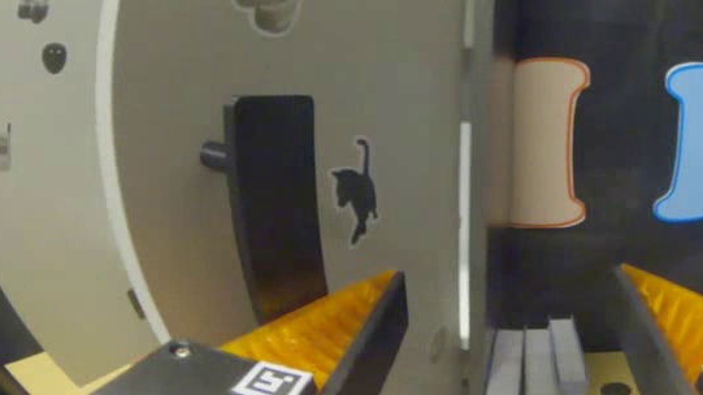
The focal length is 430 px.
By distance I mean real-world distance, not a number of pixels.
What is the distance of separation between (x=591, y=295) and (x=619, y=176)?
279 mm

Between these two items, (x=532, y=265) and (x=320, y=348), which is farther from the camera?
(x=532, y=265)

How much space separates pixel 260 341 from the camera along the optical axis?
0.376 feet

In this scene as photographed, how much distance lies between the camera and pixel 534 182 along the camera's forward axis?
620 mm

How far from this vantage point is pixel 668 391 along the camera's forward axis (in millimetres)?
70

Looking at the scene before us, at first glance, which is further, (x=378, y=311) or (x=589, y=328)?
(x=589, y=328)

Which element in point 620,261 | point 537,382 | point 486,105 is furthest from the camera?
point 620,261

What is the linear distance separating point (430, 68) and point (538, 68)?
1.276 feet

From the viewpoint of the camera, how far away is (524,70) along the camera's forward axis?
0.552 metres

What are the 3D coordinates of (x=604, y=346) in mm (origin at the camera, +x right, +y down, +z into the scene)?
(479, 392, 712)

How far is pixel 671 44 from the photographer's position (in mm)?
443

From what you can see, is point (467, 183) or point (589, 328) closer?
point (467, 183)

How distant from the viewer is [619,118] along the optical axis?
525 millimetres

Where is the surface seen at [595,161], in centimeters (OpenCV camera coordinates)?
(38.0, -5.2, 56.7)

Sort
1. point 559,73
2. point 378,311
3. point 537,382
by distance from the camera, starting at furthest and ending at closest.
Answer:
1. point 559,73
2. point 537,382
3. point 378,311

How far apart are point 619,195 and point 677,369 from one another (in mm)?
618

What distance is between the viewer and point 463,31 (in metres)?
0.273

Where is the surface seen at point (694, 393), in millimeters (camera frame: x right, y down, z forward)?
(66, 57, 60)

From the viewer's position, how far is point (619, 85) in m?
0.504

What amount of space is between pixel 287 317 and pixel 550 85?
22.57 inches

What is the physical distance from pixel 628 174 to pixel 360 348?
625mm

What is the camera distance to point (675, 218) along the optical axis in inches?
21.53

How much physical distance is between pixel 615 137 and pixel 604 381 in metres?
0.550
